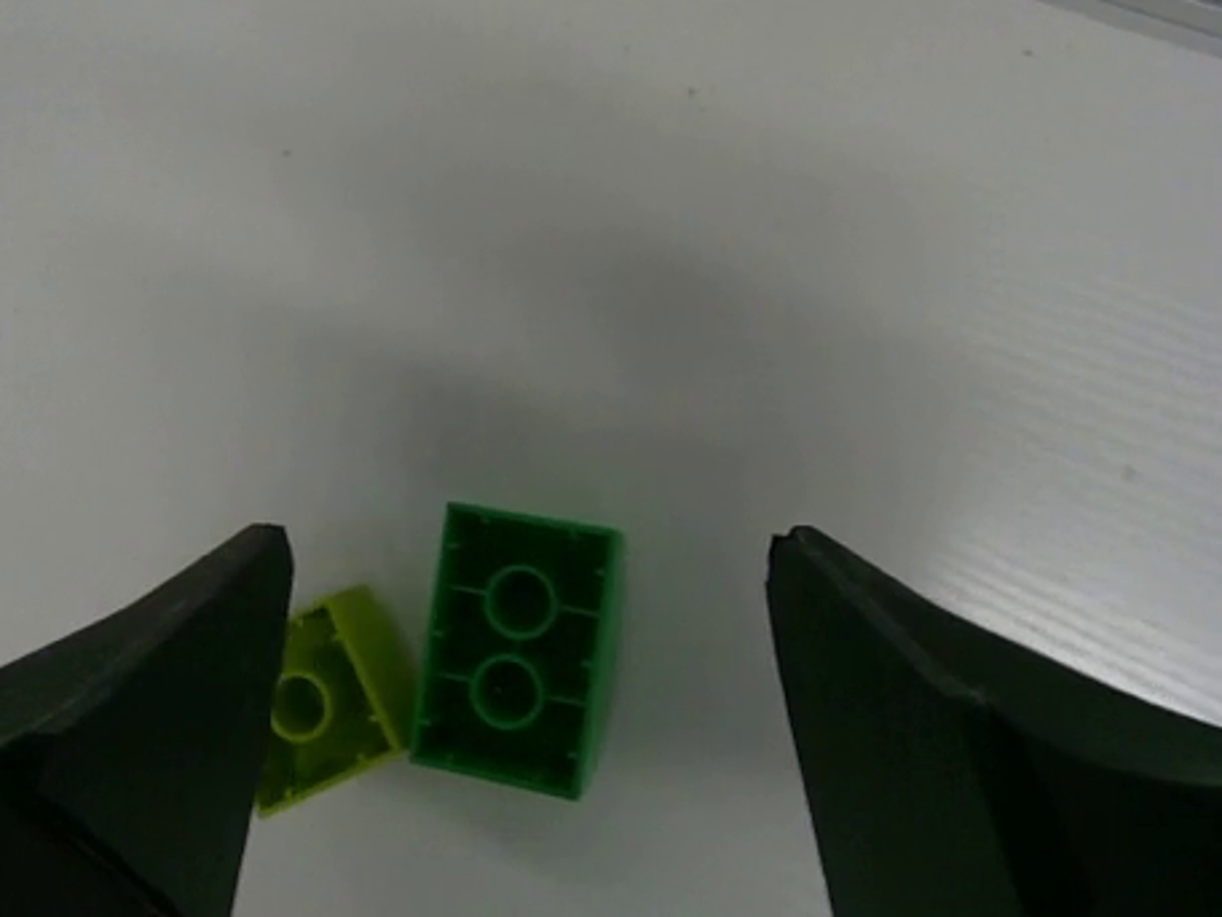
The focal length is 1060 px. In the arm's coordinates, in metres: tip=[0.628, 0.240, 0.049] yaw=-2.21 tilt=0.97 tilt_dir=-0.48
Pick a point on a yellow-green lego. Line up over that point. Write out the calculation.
Yellow-green lego: at (347, 679)
Spot straight below the gripper: (576, 539)
Error right in the picture ≈ -0.045 m
Error up in the picture ≈ -0.026 m
Picture right, in the arm's axes = (cos(yaw), sin(yaw)) = (cos(-2.21), sin(-2.21)) = (-0.597, -0.803)
Picture up, in the arm's axes = (-sin(yaw), cos(yaw)) = (0.803, -0.597)
Move = error right * picture right + error up * picture up = -0.045 * (-0.597, -0.803) + (-0.026) * (0.803, -0.597) = (0.006, 0.052) m
Target = tip + move = (0.628, 0.240) + (0.006, 0.052) = (0.634, 0.292) m
Length of the move = sqrt(0.006^2 + 0.052^2) = 0.052 m
Lined up before moving (within 0.02 m)? 0.052 >= 0.02, so no
